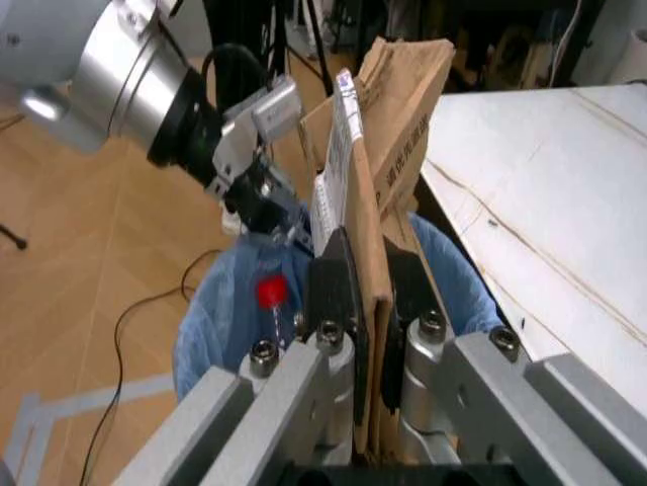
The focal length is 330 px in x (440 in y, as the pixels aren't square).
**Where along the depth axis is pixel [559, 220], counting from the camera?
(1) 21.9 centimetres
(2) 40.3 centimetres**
2

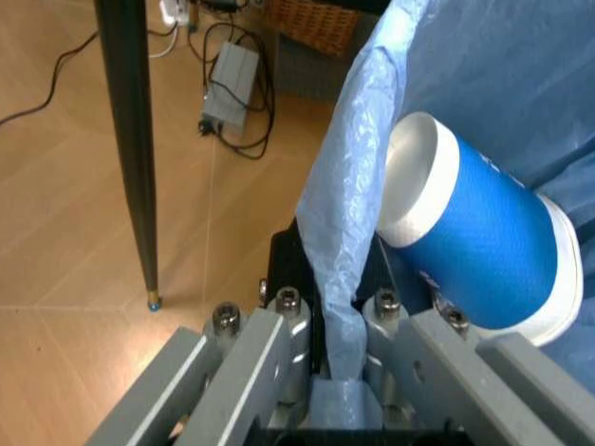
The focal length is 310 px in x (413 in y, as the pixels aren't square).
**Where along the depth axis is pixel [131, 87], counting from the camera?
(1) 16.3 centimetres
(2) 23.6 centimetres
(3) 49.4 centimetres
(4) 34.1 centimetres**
4

